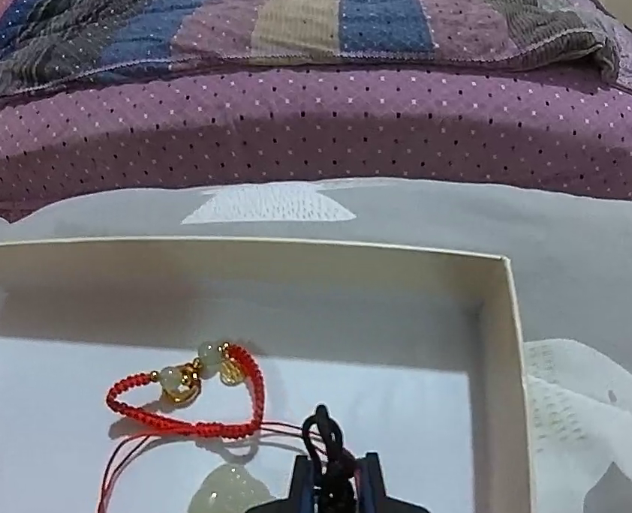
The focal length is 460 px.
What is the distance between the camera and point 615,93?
731mm

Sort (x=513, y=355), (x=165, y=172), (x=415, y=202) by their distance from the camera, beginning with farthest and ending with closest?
1. (x=165, y=172)
2. (x=415, y=202)
3. (x=513, y=355)

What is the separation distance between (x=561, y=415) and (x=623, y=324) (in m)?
0.053

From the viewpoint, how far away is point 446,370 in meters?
0.148

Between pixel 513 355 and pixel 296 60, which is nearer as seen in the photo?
pixel 513 355

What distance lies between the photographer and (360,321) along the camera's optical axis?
15.1cm

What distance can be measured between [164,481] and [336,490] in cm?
6.0

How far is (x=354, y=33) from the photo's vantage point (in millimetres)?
771

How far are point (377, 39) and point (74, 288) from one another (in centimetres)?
75.0

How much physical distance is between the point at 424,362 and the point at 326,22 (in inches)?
31.71

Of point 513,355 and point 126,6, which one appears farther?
point 126,6

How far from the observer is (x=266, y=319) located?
0.153 meters

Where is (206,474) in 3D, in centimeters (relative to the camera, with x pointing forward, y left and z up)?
(12.9, 3.5, -6.6)

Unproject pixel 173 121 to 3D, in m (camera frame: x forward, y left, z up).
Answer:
(0.777, 0.251, 0.249)

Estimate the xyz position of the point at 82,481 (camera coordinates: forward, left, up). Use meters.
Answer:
(0.128, 0.080, -0.072)

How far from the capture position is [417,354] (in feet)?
0.493

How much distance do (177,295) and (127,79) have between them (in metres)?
0.823

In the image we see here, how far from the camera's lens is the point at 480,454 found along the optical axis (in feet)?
0.419

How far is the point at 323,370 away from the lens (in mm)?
151

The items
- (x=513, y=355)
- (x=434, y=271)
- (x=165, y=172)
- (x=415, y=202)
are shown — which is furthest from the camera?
(x=165, y=172)

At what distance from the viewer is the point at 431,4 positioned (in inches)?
33.12

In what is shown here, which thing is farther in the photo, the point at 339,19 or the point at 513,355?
the point at 339,19

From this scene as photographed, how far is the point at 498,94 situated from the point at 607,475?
0.742 m
